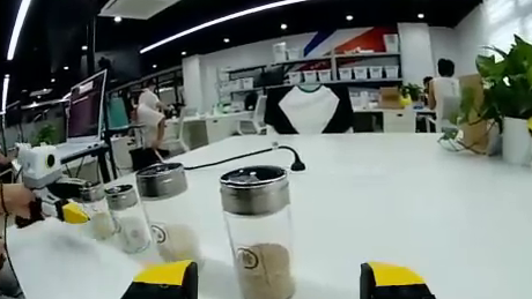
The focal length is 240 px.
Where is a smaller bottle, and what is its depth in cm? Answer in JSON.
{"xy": [91, 191], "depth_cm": 28.7}
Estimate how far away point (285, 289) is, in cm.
19.3
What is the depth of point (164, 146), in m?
2.38
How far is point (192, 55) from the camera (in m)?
5.30
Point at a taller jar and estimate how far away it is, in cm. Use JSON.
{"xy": [253, 191], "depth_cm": 16.6}
